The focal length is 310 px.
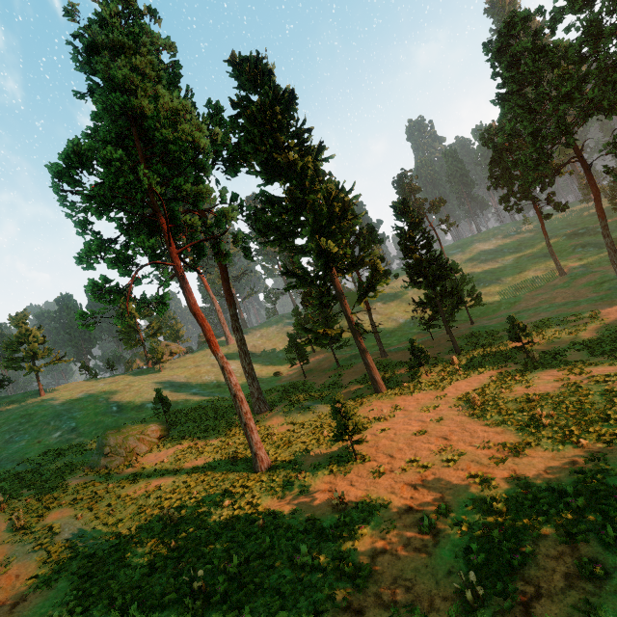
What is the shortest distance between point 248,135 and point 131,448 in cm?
2752

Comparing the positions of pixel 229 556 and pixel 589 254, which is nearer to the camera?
pixel 229 556

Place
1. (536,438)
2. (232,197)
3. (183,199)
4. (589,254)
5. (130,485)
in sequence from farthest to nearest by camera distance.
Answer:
(589,254) > (232,197) > (183,199) > (130,485) > (536,438)

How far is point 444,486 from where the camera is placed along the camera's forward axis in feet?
40.6

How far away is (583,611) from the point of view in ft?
22.1

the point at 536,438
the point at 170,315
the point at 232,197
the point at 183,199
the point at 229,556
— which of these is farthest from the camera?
the point at 170,315

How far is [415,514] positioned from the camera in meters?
11.4

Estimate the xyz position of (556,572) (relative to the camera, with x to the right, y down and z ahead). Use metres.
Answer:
(6.26, 6.64, 7.77)

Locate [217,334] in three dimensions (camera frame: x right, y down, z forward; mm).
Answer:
(-22924, 6428, 77625)

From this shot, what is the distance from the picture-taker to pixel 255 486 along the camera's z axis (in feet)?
52.5

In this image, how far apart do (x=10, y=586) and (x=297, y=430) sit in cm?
1521

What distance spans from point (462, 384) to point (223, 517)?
730 inches

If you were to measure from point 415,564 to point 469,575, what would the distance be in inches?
60.0

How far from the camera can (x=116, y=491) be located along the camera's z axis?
18688 millimetres

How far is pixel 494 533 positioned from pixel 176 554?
1102 centimetres

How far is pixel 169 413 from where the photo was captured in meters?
34.0

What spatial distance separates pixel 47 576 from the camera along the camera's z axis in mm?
11992

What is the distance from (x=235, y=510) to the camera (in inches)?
571

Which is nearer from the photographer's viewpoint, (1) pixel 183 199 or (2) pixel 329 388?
(1) pixel 183 199

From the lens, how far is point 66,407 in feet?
125

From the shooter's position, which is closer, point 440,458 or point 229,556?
point 229,556

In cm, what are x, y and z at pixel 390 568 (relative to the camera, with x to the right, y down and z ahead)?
(253, 799, 948)

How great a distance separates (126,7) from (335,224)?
29643mm
